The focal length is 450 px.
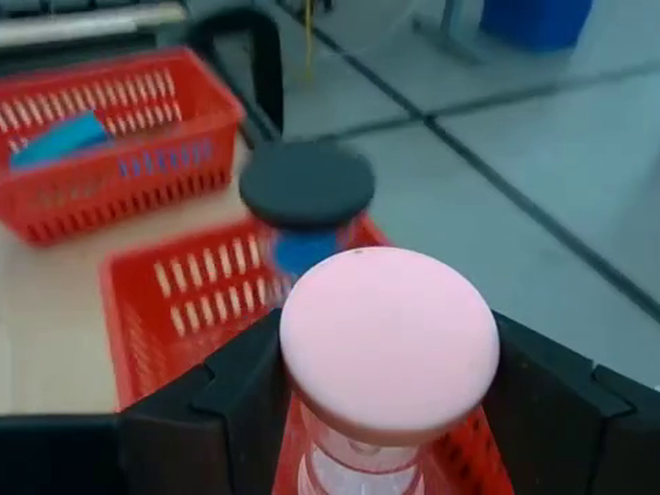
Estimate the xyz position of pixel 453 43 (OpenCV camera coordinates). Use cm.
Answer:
(71.5, -118.6, 257.1)

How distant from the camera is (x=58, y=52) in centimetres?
42.0

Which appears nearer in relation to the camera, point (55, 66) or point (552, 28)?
point (55, 66)

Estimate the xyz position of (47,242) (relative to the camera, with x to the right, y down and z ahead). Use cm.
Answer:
(-16.4, -0.3, 26.0)

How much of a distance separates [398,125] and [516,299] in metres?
1.01

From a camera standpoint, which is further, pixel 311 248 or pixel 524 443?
pixel 311 248

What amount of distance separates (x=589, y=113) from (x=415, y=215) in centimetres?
120.3

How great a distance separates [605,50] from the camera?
2647mm

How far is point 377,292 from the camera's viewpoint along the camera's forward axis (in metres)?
0.09

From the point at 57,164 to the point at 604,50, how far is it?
322.5 centimetres

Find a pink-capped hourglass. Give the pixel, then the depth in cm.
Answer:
(387,338), 8.4 cm

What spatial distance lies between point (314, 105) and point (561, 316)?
56.26 inches

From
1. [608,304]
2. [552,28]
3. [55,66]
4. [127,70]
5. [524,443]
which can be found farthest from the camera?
[552,28]

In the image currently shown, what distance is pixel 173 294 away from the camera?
0.20 meters

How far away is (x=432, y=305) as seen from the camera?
89 millimetres

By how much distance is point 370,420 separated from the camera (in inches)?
2.93

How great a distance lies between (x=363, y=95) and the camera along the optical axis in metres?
2.18

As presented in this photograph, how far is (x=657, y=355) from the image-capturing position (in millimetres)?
1160
